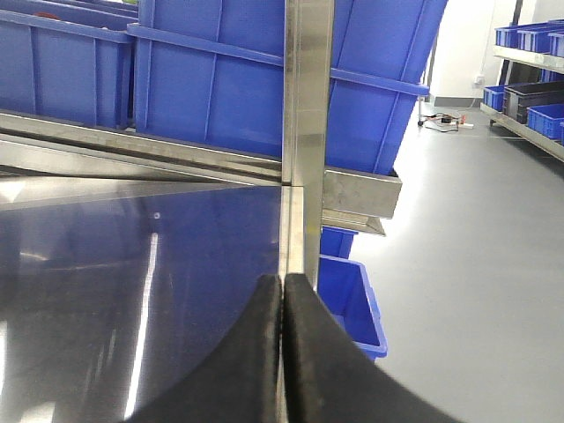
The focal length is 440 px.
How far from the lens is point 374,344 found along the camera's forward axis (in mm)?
1010

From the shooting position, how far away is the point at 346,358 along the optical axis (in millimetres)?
77

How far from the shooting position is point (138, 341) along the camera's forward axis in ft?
1.097

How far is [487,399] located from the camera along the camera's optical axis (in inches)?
49.85

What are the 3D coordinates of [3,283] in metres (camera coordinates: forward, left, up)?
(0.399, 0.253, -0.079)

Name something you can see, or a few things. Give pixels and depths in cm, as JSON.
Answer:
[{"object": "blue bin", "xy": [230, 79], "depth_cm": 69.7}, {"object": "small blue crate", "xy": [352, 300], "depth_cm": 123.1}]

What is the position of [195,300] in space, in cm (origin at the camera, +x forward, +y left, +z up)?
(38.6, 7.7, -9.2)

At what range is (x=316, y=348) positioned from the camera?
8.0 cm

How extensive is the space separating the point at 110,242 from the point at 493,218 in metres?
2.393

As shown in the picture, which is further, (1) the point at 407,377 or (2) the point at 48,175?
(1) the point at 407,377

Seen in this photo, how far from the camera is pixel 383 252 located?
81.12 inches

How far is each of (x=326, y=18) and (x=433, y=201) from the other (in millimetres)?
2250

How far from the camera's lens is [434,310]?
1.661 meters

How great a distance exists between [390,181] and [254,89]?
267 millimetres

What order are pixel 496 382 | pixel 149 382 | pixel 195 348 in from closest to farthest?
1. pixel 149 382
2. pixel 195 348
3. pixel 496 382

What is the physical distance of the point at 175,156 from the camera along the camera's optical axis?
0.706 metres

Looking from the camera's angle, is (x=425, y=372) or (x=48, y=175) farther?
(x=425, y=372)

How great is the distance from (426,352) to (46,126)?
1.298 meters
